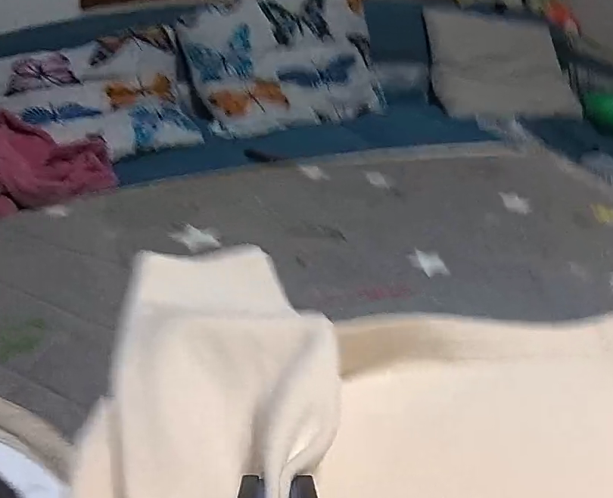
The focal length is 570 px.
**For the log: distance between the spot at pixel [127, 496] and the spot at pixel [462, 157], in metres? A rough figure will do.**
About 0.44m.

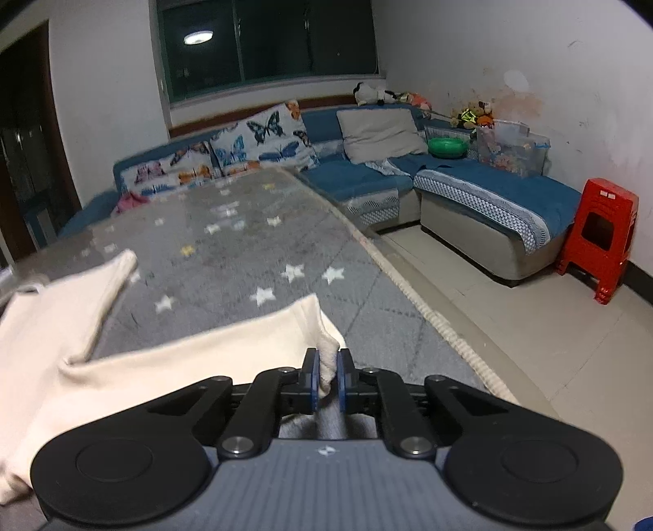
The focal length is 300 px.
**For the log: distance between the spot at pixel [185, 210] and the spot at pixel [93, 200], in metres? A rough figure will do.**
About 1.50m.

